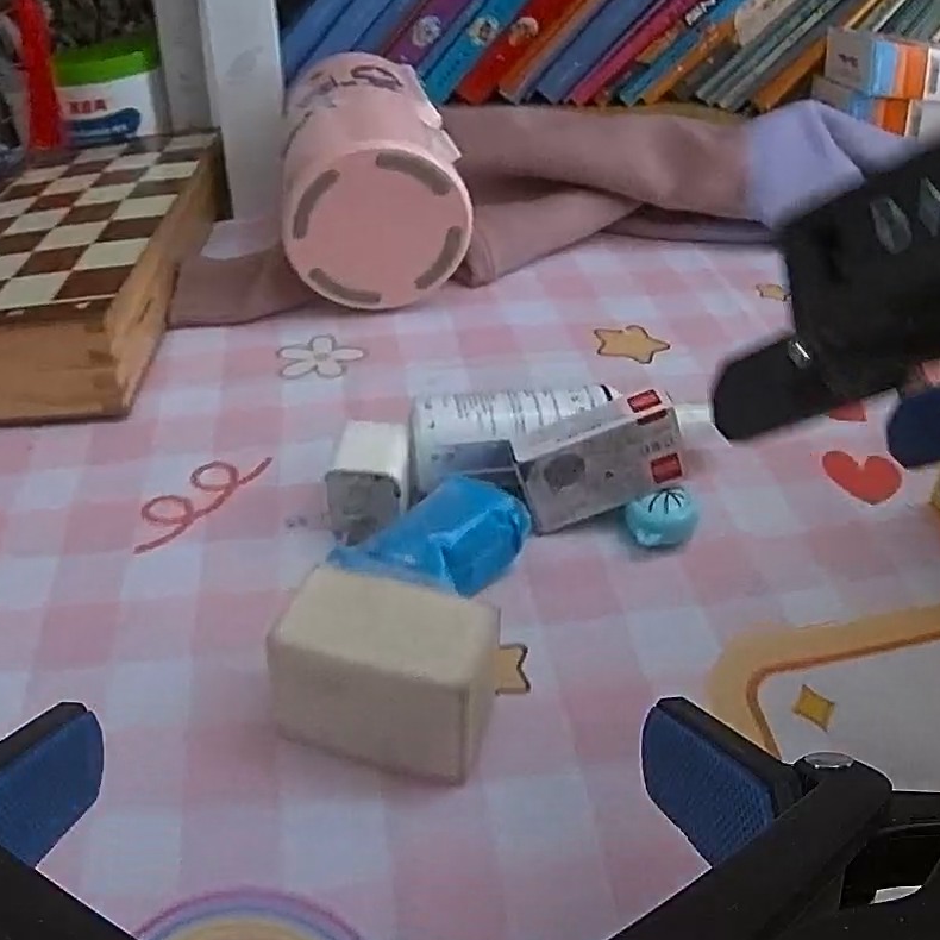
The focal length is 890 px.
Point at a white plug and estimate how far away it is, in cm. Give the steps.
Position in the image: (368, 480)
Edge pixels: (325, 482), (409, 482)
Size in pixels = 409 − 325 = 84 px
Actual size ≈ 2.7 cm
Distance = focal length × actual size ÷ size in pixels = 890 × 2.7 ÷ 84 = 28.6 cm
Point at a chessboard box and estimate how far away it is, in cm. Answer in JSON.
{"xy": [29, 283], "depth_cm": 36.1}
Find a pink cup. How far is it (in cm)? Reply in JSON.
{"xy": [374, 212], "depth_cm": 37.7}
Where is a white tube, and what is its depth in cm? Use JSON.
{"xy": [511, 420], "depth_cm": 29.0}
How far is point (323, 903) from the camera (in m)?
0.20
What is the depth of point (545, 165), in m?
0.46
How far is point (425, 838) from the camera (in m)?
0.21
